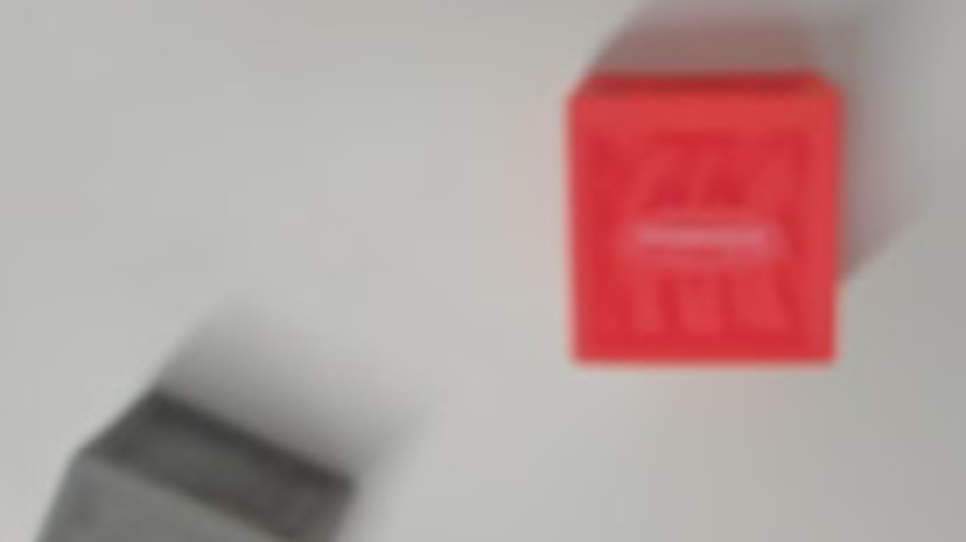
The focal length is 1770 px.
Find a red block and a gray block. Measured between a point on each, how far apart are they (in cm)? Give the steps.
Red block: at (701, 173), depth ≈ 34.8 cm
Gray block: at (190, 529), depth ≈ 37.1 cm
Offset across the image ≈ 12.8 cm
Depth offset = 37.1 - 34.8 = 2.3 cm
Distance = √(offset across the image² + depth offset²) = √(12.8² + 2.3²) = 13.0 cm
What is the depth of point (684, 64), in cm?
39.0
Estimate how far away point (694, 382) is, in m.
0.412
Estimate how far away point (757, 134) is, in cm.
34.6
